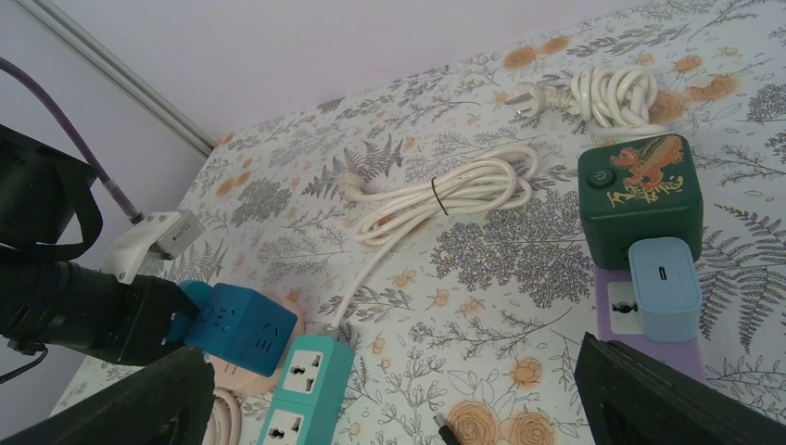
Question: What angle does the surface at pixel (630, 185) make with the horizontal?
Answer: approx. 1 deg

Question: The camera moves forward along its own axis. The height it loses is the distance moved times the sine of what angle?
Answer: approx. 43 deg

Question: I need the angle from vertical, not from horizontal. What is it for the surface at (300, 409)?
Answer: approx. 88 deg

